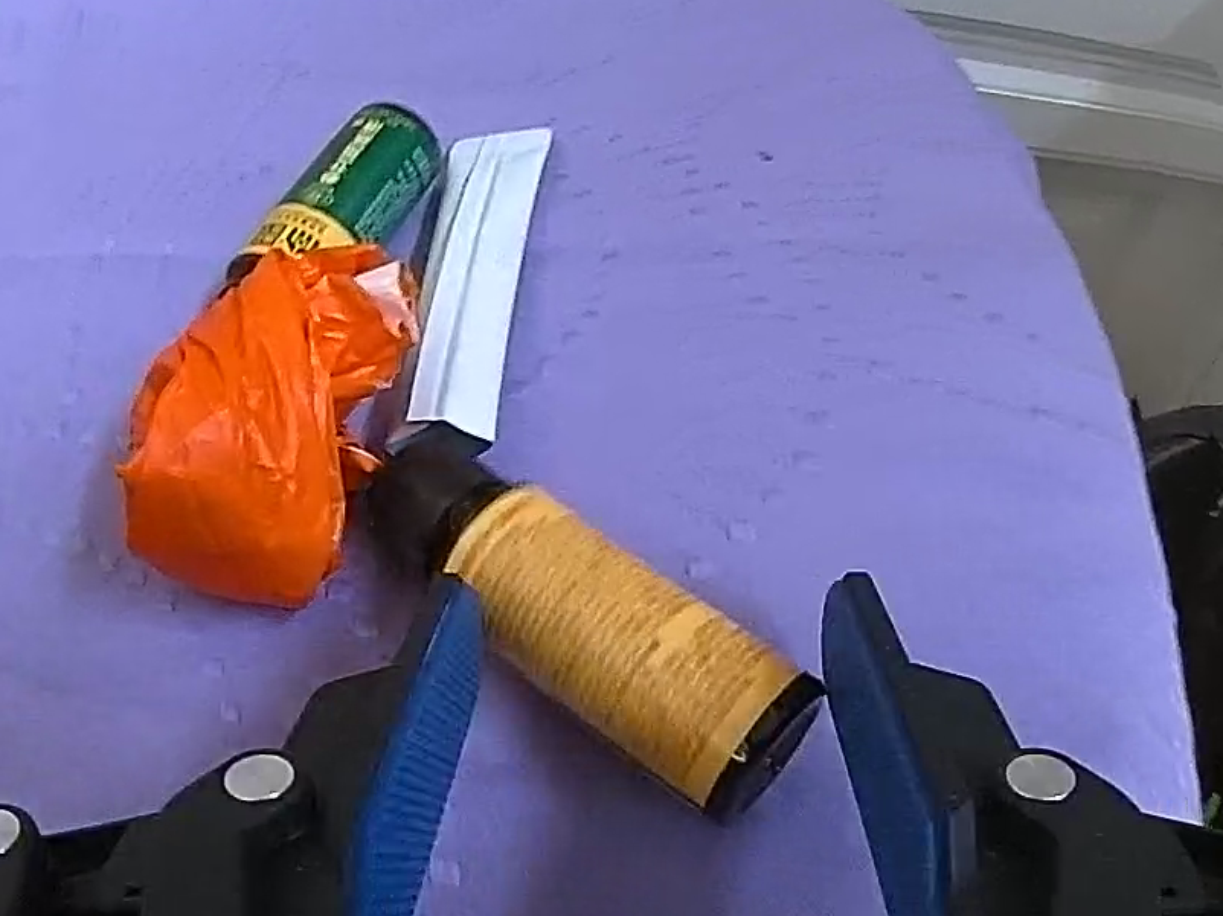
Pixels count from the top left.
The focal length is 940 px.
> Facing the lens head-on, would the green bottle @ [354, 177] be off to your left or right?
right
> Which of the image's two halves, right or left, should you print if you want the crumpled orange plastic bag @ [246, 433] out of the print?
right
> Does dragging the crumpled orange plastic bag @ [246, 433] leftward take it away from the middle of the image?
yes
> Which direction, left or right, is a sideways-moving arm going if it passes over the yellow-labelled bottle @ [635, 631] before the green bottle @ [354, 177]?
left
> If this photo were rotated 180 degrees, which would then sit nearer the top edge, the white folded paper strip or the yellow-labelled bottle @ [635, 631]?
the yellow-labelled bottle
